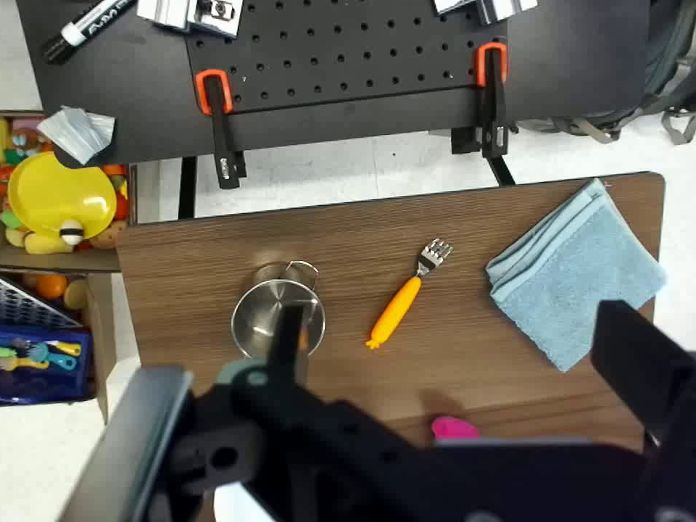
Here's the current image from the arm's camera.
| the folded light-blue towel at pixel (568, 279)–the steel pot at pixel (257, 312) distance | 36.1 cm |
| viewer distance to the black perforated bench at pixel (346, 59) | 51.1 cm |
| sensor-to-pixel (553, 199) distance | 60.7 cm |
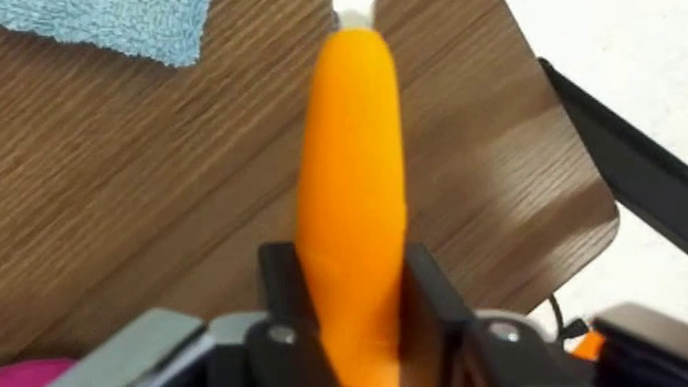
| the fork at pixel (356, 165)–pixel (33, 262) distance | 21.4 cm |
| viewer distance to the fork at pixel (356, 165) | 16.3 cm |
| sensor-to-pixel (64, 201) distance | 32.6 cm |
